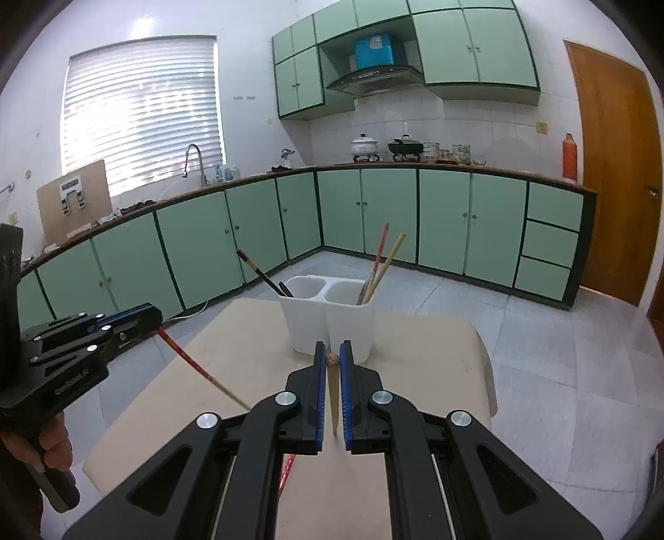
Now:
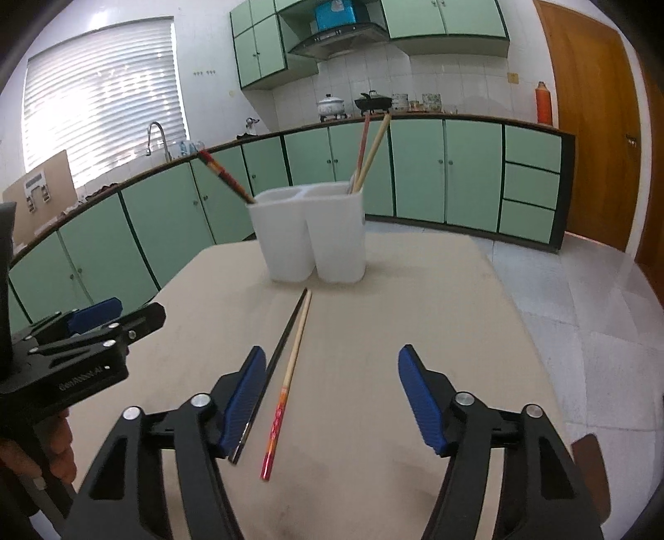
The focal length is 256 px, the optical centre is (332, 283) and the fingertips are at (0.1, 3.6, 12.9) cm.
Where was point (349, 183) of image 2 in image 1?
[364, 283]
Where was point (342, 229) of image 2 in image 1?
[354, 326]
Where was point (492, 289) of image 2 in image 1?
[471, 383]
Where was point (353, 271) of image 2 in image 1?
[360, 356]
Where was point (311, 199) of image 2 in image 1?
[331, 303]
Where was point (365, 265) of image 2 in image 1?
[371, 348]
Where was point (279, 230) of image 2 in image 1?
[303, 319]
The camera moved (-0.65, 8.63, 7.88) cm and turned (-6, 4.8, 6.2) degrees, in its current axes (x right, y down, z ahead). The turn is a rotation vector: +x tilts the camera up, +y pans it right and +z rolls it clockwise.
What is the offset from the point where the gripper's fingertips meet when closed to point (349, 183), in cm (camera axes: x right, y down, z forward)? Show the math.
Match in image 1: (364, 283)
Lens distortion: too large to triangulate
Depth by eye ≈ 32.4 cm
Right of the camera ≈ 2.3 cm
Down from the camera ≈ -13.3 cm
Offset = (right, down, depth) − fingertips = (2.3, -13.3, 32.4) − (0.1, 3.6, 12.9) = (2.2, -16.9, 19.5) cm
Between the fingers? no
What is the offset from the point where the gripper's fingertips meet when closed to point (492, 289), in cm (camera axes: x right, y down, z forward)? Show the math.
Match in image 1: (471, 383)
Lens distortion: too large to triangulate
Depth by eye ≈ 28.0 cm
Right of the camera ≈ 20.4 cm
Down from the camera ≈ 0.8 cm
Offset = (right, down, depth) − fingertips = (20.4, 0.8, 28.0) − (0.1, 3.6, 12.9) = (20.3, -2.8, 15.1) cm
Between the fingers? no
